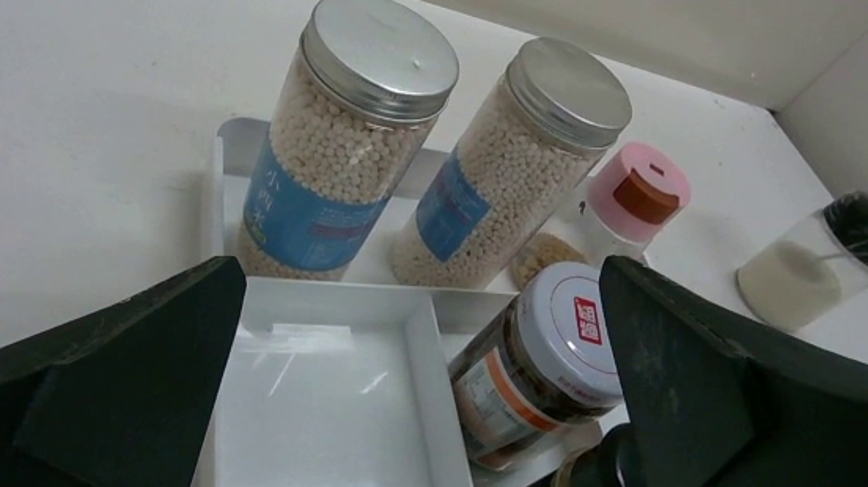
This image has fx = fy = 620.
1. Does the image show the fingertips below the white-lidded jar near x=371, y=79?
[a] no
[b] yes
b
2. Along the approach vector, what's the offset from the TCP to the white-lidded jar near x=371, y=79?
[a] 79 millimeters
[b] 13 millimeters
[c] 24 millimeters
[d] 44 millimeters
a
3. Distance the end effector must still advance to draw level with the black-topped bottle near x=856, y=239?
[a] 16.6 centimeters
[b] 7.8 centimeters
a
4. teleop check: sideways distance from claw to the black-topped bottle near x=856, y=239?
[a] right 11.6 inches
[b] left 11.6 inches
a
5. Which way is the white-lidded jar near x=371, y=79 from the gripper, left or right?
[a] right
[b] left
b
